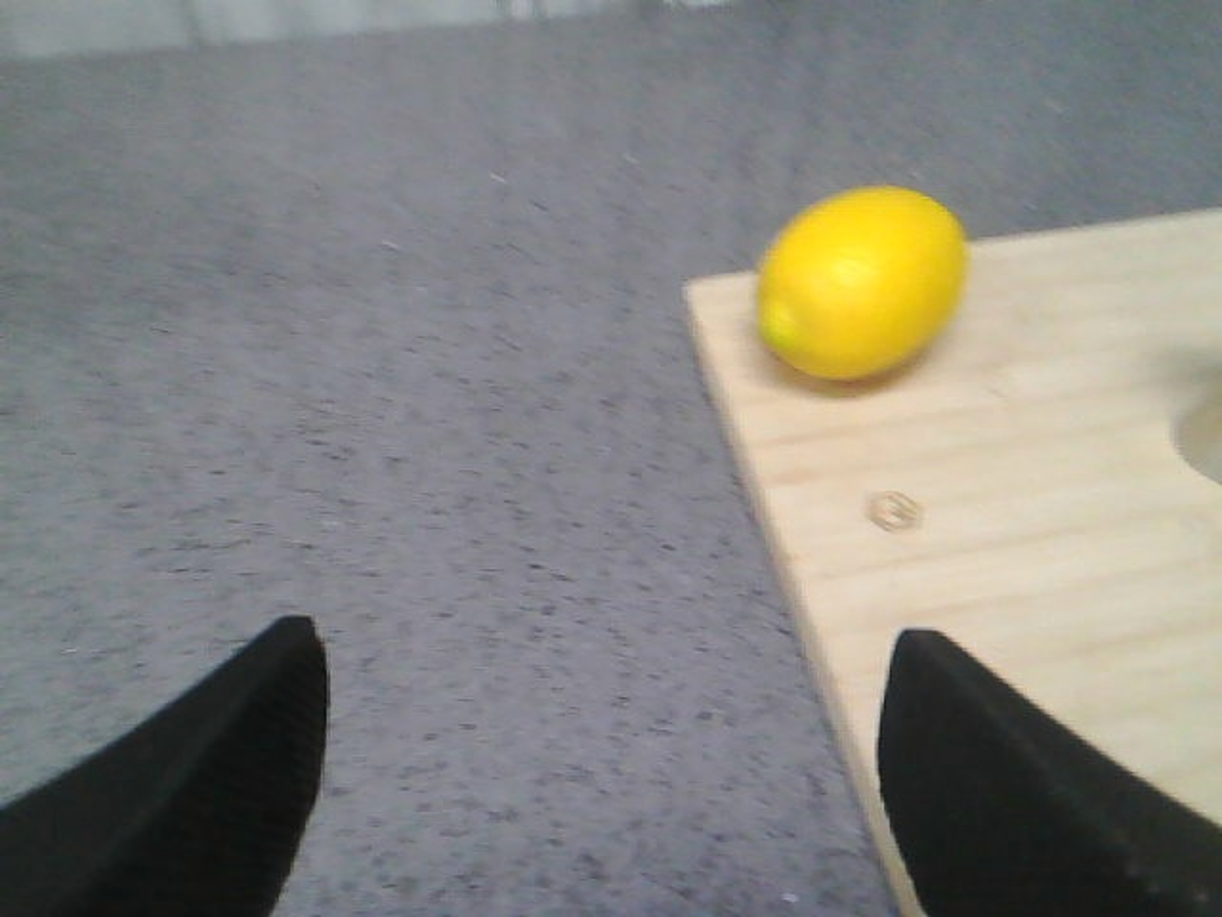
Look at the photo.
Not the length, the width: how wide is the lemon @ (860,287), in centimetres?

7.0 centimetres.

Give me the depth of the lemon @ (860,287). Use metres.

0.316 metres.

